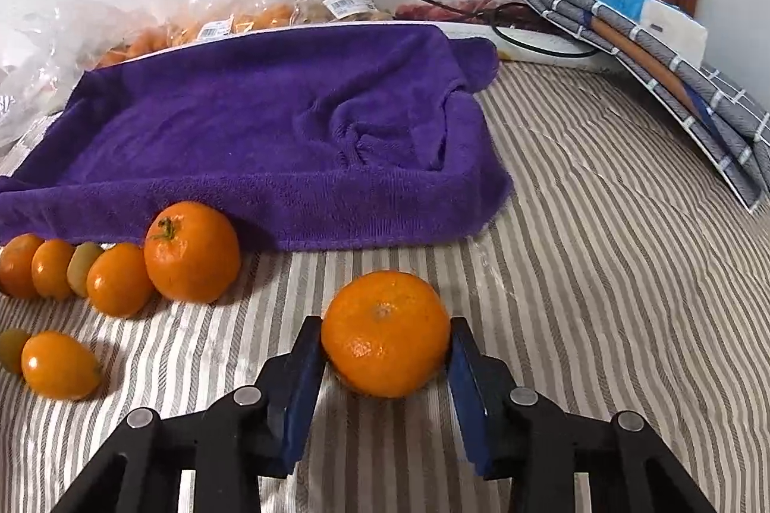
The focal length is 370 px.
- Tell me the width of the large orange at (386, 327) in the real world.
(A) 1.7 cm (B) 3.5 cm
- B
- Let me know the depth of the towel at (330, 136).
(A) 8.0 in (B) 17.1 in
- A
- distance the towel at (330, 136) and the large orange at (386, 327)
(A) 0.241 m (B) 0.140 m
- B
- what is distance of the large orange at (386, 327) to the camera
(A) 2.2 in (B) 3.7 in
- B
